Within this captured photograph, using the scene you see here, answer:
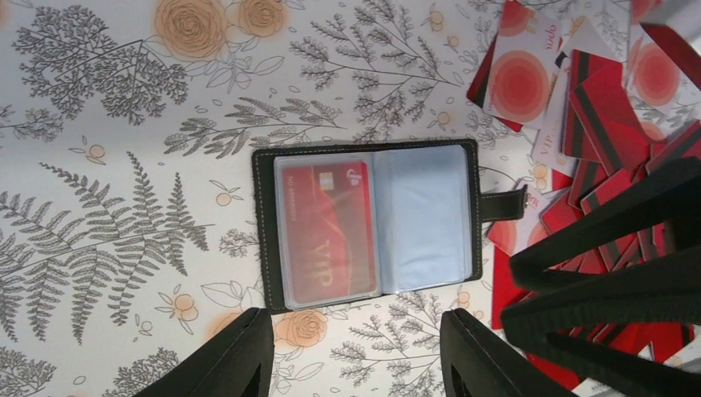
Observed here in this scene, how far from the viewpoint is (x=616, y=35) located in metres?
0.29

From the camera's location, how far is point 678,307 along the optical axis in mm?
93

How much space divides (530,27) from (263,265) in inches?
10.25

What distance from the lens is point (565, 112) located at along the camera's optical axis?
0.28 metres

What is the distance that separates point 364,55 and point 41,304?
24.1 centimetres

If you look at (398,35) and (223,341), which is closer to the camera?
(223,341)

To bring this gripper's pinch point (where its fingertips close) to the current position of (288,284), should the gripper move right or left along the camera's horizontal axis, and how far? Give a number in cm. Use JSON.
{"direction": "left", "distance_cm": 4.2}

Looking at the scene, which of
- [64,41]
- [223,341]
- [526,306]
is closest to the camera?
[223,341]

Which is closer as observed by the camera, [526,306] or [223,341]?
[223,341]

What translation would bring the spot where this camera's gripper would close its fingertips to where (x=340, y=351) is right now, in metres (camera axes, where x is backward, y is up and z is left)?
(-0.150, -0.072, 0.009)

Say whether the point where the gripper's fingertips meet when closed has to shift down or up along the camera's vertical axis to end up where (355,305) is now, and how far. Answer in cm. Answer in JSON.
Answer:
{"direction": "down", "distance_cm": 4.0}

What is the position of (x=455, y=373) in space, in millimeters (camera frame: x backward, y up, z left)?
(-83, -41, -24)

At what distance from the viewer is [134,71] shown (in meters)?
0.20

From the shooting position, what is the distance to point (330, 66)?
23.1 centimetres

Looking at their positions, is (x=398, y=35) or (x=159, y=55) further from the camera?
(x=398, y=35)

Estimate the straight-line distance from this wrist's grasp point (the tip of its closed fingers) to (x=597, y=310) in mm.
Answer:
76

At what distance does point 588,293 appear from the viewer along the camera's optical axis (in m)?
0.11

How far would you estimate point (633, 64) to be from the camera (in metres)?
0.30

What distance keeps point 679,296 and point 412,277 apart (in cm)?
15.9

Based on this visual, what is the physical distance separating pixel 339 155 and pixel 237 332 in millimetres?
165

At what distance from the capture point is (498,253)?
273 millimetres

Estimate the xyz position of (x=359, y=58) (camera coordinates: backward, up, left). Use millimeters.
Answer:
(-236, 92, -5)

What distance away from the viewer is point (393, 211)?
23.6 cm

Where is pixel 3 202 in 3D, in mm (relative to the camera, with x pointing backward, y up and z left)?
(-189, -3, 186)

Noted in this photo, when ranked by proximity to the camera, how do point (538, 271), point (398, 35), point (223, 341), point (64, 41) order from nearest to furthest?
point (223, 341), point (538, 271), point (64, 41), point (398, 35)

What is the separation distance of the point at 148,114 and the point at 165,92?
0.054 feet

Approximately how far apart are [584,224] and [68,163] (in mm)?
259
